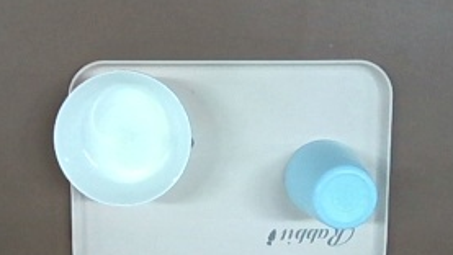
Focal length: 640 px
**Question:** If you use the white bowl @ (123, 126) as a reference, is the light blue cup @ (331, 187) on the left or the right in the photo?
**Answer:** right

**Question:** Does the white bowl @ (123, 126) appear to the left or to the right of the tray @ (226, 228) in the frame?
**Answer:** left

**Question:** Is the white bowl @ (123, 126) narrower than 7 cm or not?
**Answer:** No

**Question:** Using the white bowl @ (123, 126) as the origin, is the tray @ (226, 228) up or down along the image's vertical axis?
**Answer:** down

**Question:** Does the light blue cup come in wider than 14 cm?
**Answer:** No

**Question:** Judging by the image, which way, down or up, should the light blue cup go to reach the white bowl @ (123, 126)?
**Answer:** up

